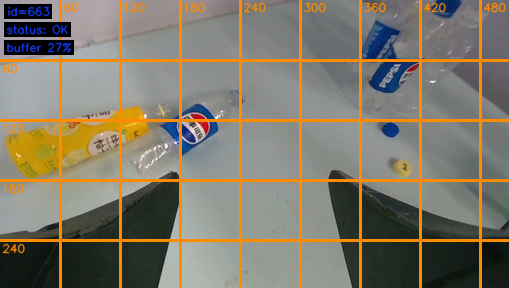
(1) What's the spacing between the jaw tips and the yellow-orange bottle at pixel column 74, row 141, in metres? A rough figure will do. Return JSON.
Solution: {"estimate_m": 0.32}
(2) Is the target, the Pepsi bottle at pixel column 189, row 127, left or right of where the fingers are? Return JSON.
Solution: {"estimate": "left"}
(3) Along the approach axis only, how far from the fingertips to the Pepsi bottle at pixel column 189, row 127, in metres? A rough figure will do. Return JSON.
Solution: {"estimate_m": 0.19}
